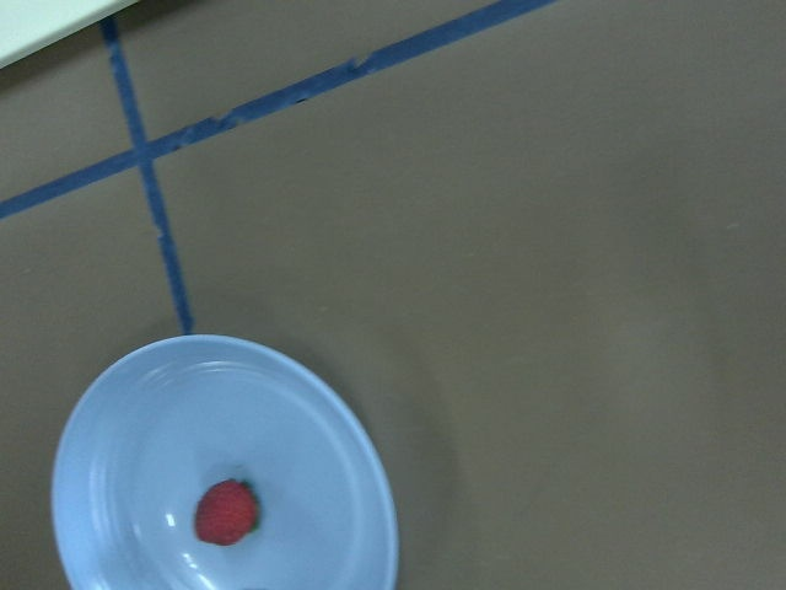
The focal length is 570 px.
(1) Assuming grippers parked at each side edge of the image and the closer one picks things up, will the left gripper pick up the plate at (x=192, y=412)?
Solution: Yes.
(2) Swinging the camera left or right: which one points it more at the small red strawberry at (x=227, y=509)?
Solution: Left.
